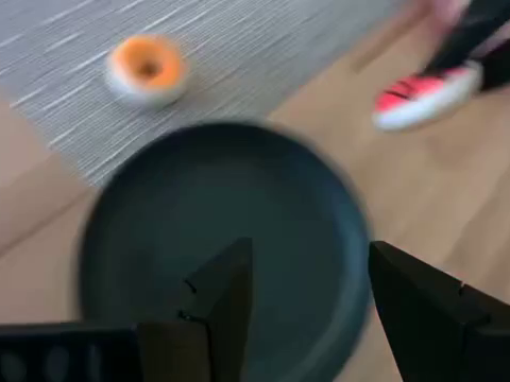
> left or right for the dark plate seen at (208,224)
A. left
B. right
A
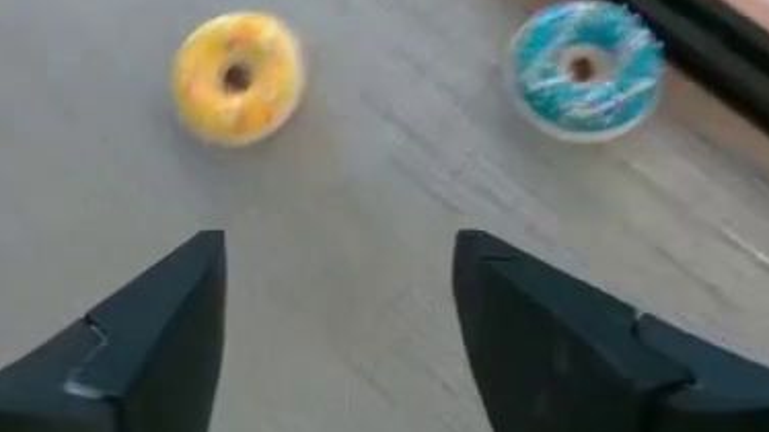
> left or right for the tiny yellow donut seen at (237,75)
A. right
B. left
B
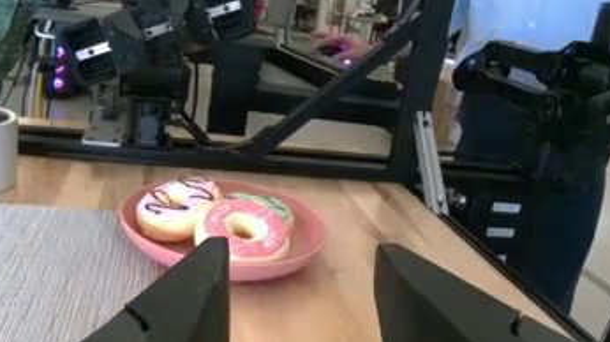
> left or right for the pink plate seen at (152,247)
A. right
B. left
B
